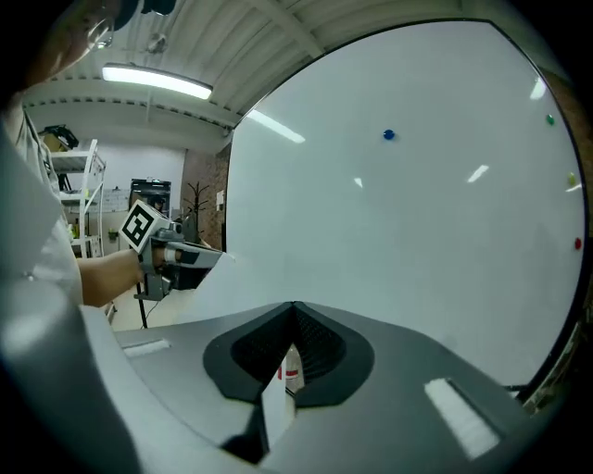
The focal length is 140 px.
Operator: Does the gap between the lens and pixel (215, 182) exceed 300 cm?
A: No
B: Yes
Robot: A
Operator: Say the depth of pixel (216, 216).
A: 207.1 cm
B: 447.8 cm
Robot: A
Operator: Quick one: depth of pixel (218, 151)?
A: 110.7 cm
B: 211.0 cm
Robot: B
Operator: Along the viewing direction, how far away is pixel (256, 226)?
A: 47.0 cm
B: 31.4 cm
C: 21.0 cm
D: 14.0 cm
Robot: A
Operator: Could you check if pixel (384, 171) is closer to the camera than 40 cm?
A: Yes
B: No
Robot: A
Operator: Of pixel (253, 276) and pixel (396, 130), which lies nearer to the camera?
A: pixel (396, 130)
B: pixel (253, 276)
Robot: A
